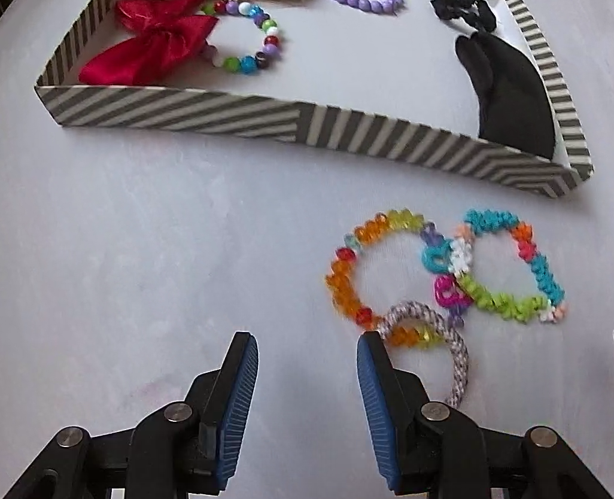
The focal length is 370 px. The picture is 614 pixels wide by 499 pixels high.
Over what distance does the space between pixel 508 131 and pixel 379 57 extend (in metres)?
0.10

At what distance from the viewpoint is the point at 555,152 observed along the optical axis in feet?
0.67

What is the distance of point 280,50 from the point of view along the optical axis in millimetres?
211

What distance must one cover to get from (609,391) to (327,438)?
0.20m

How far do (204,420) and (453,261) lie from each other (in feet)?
0.47

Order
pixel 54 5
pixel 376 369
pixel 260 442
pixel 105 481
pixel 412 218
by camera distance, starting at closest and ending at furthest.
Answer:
pixel 105 481
pixel 376 369
pixel 260 442
pixel 412 218
pixel 54 5

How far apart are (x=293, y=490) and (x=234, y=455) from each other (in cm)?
8.4

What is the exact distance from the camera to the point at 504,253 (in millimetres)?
189

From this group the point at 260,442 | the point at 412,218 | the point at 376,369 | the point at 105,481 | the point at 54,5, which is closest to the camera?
the point at 105,481

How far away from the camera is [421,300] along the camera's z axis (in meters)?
0.17

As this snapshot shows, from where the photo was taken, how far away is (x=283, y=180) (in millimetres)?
183

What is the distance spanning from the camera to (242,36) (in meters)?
0.21

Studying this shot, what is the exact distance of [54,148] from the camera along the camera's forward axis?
0.17 metres

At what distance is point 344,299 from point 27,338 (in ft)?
0.52

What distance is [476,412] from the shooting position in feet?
0.52

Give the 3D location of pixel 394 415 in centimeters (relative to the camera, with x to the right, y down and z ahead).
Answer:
(2.0, 3.9, 7.8)

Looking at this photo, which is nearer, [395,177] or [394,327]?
[394,327]

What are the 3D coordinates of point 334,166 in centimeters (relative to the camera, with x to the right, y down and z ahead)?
(1.5, -4.4, 18.9)

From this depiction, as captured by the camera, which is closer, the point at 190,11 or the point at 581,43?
the point at 190,11

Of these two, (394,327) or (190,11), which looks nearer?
(394,327)

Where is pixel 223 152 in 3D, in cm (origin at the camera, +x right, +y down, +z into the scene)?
(-4.3, -5.0, 18.3)

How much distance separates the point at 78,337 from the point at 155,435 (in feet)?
0.35

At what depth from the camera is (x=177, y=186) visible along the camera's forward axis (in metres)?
0.17
